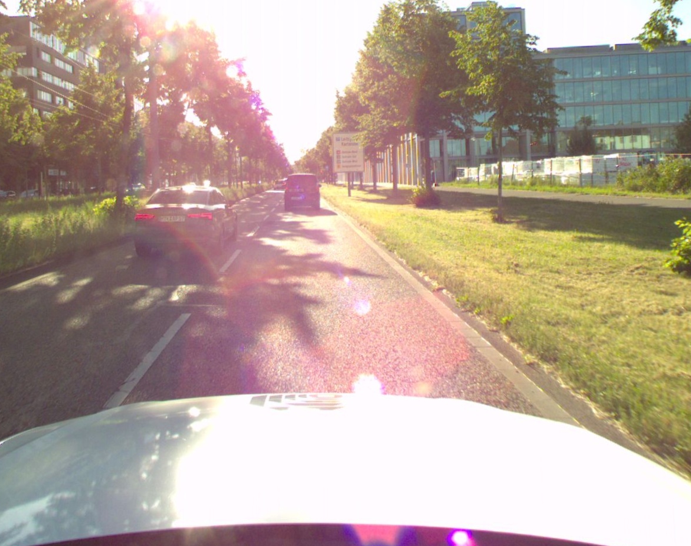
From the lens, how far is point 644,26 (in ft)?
32.0

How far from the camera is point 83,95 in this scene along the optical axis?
41.7 m

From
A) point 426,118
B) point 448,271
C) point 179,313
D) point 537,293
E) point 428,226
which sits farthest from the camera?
point 426,118

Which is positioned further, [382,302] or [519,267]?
[519,267]

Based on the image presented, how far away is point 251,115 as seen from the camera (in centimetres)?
4413

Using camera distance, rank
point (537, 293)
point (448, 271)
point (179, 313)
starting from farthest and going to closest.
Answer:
1. point (448, 271)
2. point (537, 293)
3. point (179, 313)

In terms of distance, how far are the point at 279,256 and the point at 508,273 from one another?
14.4ft

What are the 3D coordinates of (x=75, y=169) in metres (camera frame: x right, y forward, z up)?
(-32.75, 64.96, 12.11)

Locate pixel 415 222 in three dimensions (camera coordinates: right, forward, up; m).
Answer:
(1.96, 17.14, 1.51)

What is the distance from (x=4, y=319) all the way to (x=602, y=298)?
6707 mm

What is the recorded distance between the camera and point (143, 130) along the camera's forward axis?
184 feet

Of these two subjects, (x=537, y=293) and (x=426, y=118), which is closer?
(x=537, y=293)

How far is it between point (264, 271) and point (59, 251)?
4087 millimetres

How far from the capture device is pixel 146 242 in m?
9.92

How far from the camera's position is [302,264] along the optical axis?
10.1 meters

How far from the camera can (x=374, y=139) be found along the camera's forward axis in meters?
35.9

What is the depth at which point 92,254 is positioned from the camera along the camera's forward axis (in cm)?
1145

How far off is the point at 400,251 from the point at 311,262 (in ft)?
5.53

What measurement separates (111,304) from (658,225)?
521 inches

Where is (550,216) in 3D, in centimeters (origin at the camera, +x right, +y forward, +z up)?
(621, 1838, 181)

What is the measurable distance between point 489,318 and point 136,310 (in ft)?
12.8

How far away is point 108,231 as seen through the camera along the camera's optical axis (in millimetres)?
13863

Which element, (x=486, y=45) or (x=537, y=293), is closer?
(x=537, y=293)
